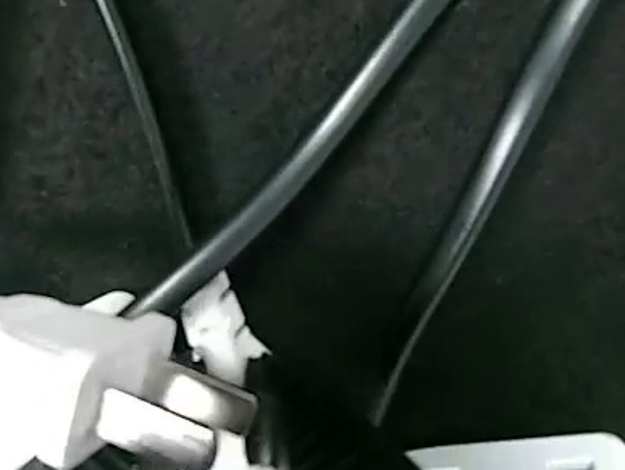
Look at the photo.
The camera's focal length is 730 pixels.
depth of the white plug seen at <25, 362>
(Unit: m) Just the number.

0.092

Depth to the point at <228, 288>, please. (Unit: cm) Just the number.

12.1

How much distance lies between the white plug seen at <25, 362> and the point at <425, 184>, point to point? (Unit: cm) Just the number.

6.3

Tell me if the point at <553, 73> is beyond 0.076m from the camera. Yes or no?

Yes.

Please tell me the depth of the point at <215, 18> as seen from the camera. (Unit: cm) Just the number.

10.3

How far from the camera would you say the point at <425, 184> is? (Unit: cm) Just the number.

11.4

